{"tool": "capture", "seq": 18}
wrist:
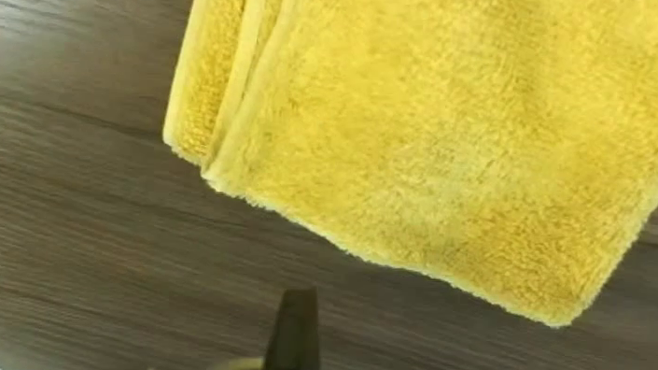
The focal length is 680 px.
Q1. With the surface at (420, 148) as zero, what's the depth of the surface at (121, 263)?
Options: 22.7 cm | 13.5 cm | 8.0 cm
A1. 8.0 cm

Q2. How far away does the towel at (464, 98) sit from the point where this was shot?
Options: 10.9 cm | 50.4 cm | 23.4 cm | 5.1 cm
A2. 23.4 cm

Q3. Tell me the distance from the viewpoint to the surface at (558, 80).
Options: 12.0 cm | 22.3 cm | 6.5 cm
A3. 22.3 cm

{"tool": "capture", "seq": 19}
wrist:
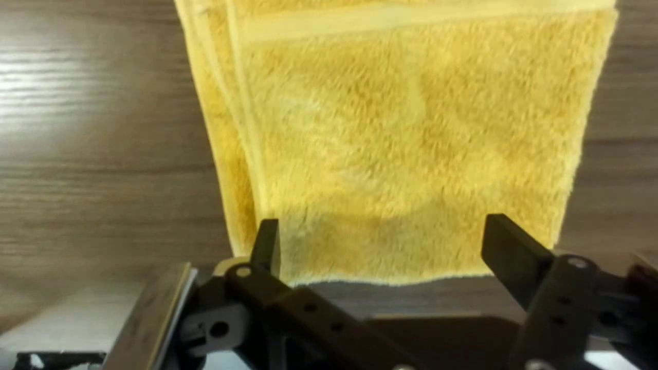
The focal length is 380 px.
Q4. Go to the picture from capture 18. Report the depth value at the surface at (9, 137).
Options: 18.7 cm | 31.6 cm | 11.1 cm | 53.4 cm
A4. 31.6 cm

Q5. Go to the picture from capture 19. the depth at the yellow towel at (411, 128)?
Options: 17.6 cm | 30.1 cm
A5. 17.6 cm

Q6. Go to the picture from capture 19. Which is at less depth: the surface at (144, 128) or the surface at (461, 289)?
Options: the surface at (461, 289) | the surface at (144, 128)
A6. the surface at (144, 128)

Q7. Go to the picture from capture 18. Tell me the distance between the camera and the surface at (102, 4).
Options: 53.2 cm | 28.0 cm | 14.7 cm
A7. 28.0 cm

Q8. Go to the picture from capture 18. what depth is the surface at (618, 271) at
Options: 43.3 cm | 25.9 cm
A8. 25.9 cm

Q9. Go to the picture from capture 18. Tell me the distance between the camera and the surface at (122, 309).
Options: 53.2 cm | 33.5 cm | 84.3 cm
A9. 33.5 cm

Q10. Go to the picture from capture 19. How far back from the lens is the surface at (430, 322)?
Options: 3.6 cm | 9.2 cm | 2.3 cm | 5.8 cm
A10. 9.2 cm

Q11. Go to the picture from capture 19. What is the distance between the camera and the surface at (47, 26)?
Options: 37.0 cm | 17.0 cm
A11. 17.0 cm

